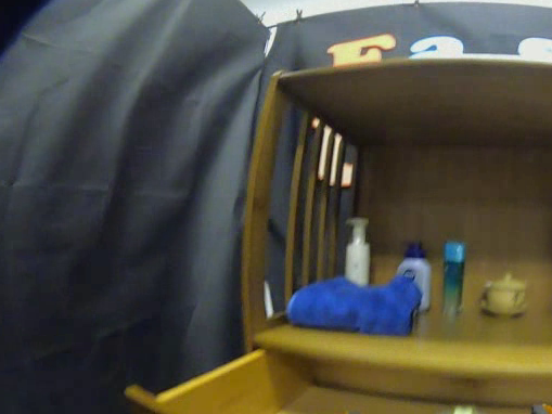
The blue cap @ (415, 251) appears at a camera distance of 639 mm.
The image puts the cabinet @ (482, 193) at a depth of 655 mm.
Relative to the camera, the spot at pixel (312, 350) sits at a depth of 401 mm.
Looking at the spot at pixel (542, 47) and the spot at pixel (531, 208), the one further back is the spot at pixel (542, 47).
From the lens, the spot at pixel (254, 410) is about 394 mm away.
